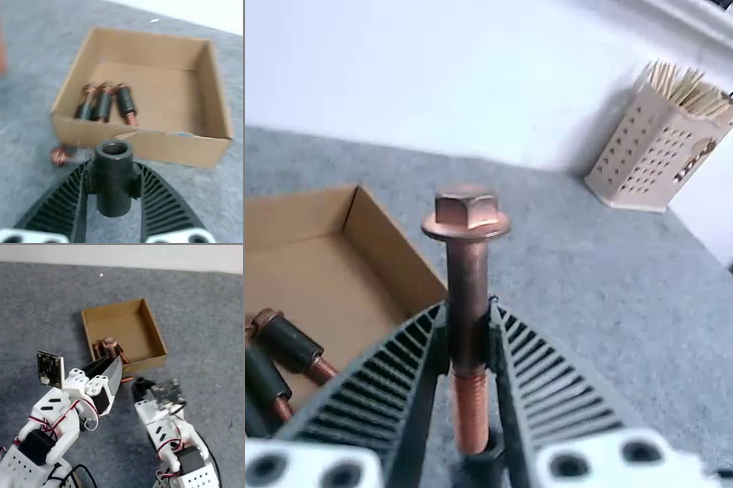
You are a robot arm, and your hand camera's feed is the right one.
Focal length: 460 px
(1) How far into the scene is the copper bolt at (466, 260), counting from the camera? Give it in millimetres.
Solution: 112 mm
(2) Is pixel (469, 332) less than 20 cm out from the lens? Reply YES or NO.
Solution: YES
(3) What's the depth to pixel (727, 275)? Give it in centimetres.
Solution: 65.0 cm
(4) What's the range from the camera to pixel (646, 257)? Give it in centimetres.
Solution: 58.7 cm
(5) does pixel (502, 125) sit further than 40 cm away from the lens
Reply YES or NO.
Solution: YES
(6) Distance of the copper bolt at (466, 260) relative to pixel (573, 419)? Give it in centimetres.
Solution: 4.5 cm
